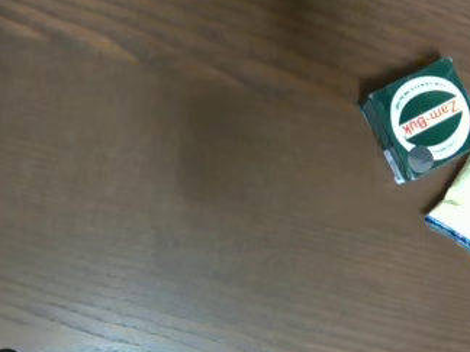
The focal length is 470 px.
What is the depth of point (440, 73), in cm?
30.9
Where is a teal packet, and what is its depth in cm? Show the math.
Location: (419, 110)
Edges: (380, 142), (468, 98)
Size in pixels = √((468 − 380)² + (142 − 98)²) = 98 px
Physical size ≈ 6.7 cm
Depth = focal length × physical size / size in pixels = 470 × 6.7 / 98 = 32.1 cm
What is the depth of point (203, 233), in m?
0.309
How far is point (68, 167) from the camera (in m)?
0.303
